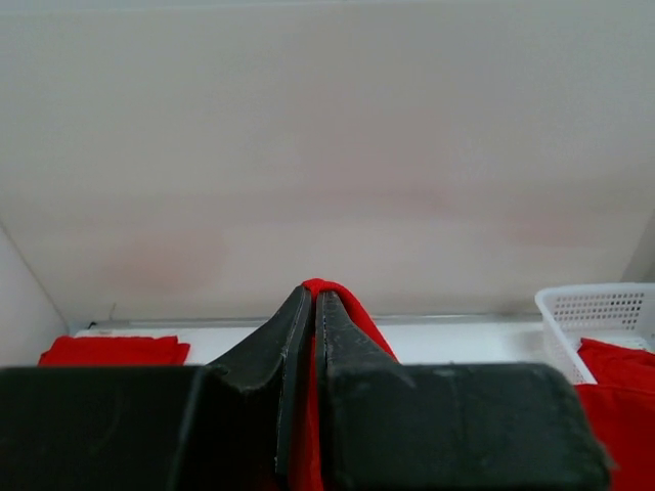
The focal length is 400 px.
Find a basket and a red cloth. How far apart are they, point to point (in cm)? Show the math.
Basket: pixel (610, 312), depth ≈ 73.6 cm
Red cloth: pixel (69, 352), depth ≈ 71.4 cm
Offset across the image ≈ 99.3 cm
Depth offset = 73.6 − 71.4 = 2.2 cm
Distance = √(offset across the image² + depth offset²) = √(99.3² + 2.2²) = 99.3 cm
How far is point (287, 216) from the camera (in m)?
0.698
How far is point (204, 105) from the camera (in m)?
0.589
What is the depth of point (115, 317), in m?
0.843
